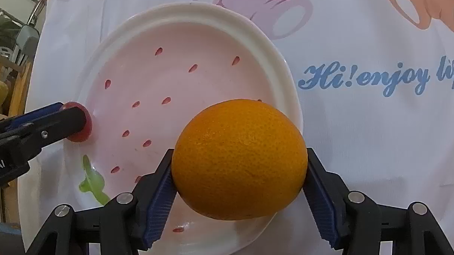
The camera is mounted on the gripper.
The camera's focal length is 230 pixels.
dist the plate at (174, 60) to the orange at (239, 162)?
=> 13.1 centimetres
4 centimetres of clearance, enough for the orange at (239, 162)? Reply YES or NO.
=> NO
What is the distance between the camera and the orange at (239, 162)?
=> 8.1 centimetres
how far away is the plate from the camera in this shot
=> 18.8 centimetres
